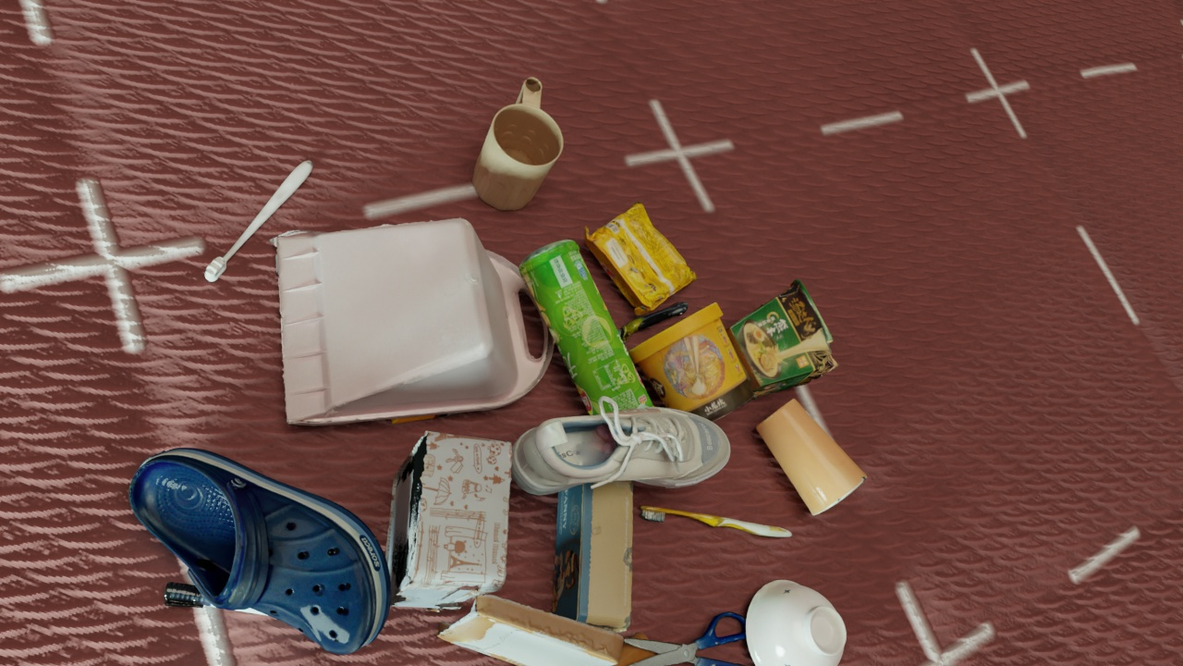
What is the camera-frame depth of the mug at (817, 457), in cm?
100.2
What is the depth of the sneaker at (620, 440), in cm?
82.3
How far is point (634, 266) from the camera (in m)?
1.016
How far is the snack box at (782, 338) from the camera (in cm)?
102.1
